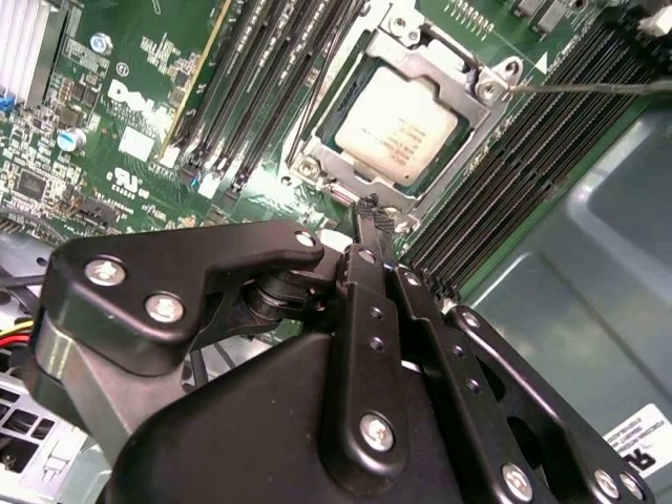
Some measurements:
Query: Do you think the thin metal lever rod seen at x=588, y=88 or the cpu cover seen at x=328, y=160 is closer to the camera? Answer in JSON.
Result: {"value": "thin metal lever rod"}
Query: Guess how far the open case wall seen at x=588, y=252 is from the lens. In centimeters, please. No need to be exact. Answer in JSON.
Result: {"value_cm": 18}
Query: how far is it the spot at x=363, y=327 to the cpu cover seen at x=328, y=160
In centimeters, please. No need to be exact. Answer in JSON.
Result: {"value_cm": 11}
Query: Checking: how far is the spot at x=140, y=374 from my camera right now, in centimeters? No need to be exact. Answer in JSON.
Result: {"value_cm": 7}
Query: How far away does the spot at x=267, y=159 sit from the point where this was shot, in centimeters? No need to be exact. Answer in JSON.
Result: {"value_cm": 19}
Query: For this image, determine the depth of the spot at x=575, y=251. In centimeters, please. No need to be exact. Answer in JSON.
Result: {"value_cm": 18}
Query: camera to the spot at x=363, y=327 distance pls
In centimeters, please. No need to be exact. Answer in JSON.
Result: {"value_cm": 9}
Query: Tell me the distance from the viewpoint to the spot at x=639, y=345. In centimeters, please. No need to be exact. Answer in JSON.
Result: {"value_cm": 14}
